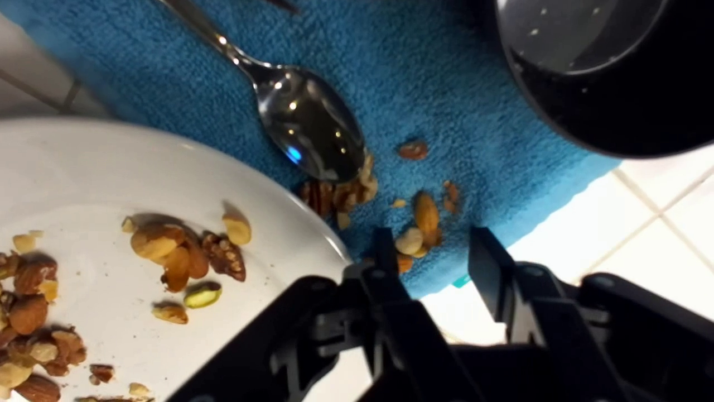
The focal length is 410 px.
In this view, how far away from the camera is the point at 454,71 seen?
146 millimetres

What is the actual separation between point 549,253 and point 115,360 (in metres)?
0.214

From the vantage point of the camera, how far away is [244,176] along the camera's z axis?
0.145 m

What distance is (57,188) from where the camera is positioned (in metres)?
0.145

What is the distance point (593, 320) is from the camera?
4.60 inches

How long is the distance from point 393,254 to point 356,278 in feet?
0.053

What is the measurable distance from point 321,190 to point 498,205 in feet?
0.246

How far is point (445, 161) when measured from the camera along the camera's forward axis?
0.163m

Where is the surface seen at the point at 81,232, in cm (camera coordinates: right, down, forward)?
(-11.0, 1.1, 16.1)

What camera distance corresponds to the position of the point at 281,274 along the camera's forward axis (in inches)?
6.82

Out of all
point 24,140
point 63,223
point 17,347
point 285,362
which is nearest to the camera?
point 285,362

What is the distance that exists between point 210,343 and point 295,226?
0.276 feet

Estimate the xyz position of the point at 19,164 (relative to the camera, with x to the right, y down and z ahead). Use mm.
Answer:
(-113, -13, 135)

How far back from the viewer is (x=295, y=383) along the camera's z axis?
104 mm

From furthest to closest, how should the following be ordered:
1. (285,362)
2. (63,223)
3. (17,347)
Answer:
(17,347)
(63,223)
(285,362)

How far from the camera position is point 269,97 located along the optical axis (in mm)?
143

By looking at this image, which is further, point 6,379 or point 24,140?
point 6,379

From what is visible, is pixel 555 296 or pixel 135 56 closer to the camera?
pixel 555 296

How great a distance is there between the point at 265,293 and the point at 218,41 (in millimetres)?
106

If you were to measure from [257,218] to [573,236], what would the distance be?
0.144 metres

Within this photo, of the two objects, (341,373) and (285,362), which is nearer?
(285,362)

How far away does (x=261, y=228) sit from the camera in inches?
6.23

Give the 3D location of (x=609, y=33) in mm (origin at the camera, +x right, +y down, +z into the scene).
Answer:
(87, -59, 144)
